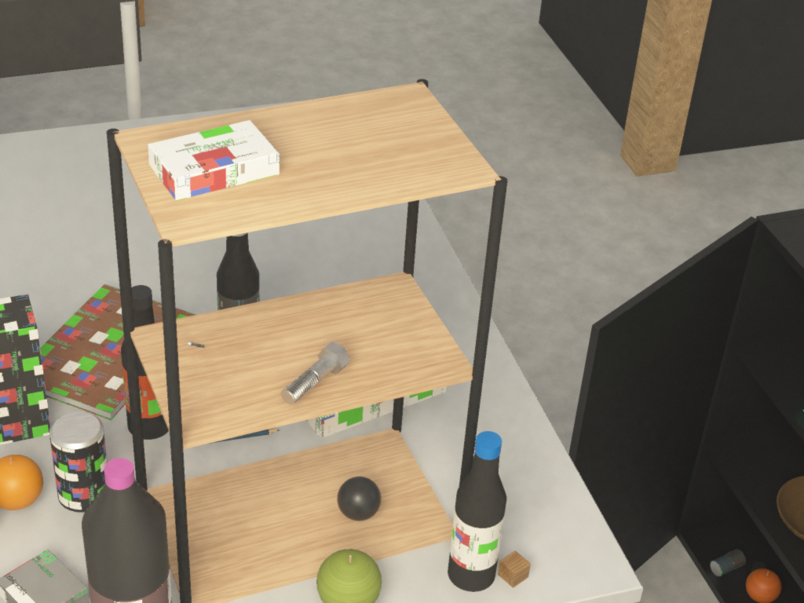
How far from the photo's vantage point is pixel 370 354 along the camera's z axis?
65.94 inches

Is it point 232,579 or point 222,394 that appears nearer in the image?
point 222,394

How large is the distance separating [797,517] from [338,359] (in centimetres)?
121.6

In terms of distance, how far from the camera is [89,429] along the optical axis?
177.3 cm

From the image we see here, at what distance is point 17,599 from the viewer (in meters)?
1.679

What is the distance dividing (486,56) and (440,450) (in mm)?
2542

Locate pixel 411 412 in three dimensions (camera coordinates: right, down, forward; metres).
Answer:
(0.013, 0.156, 2.007)

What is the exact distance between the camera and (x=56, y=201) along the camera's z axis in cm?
235.4

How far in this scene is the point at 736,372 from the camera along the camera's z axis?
2.564 m

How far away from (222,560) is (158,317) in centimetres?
47.5

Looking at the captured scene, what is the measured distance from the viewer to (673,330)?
2313 mm

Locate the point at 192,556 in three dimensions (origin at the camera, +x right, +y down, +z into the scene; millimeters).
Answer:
(-259, 316, 1774)

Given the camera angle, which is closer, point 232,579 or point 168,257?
point 168,257

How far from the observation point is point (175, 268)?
223.2cm

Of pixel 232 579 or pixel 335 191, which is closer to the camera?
pixel 335 191

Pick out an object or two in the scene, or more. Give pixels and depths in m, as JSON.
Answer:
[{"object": "bolt", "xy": [317, 371], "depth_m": 1.610}, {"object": "bottle", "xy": [478, 519], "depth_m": 1.681}]

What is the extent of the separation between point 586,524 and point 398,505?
0.245 metres

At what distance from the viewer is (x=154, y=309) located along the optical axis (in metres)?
2.129
